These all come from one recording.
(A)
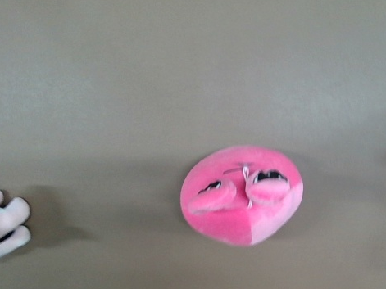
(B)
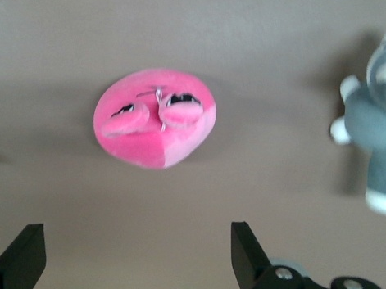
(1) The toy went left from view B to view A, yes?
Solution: no
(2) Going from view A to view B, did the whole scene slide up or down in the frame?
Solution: up
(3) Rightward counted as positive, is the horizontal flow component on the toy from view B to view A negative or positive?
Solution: positive
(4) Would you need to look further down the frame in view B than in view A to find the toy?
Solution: no
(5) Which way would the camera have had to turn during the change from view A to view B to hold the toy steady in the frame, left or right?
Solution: left
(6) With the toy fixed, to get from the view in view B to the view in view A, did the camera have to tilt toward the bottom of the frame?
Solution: no
